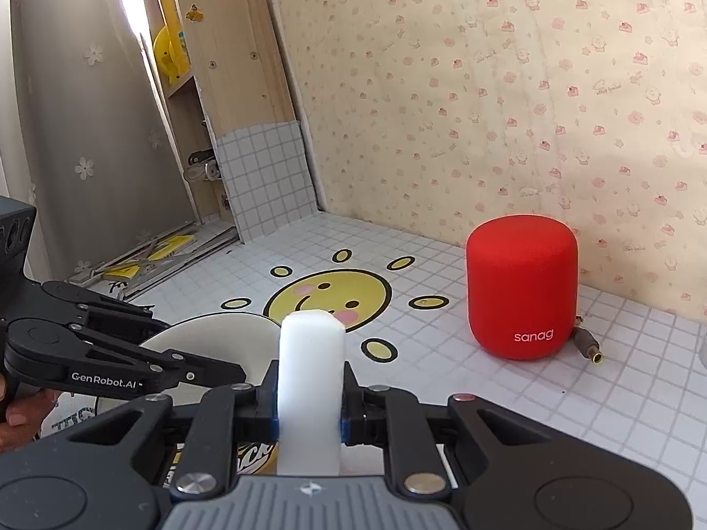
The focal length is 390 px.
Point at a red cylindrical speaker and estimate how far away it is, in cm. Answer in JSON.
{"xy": [521, 260], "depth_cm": 20.1}
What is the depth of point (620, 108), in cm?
19.0
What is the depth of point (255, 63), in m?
0.49
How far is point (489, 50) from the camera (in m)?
0.26
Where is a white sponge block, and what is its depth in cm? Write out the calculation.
Position in the image: (312, 338)
Edge pixels: (277, 391), (342, 394)
Apparent span = √((342 − 277)² + (394 − 391)²) = 65 px
True span ≈ 1.7 cm
Distance from the camera = focal length × true span / apparent span = 390 × 1.7 / 65 = 10.2 cm
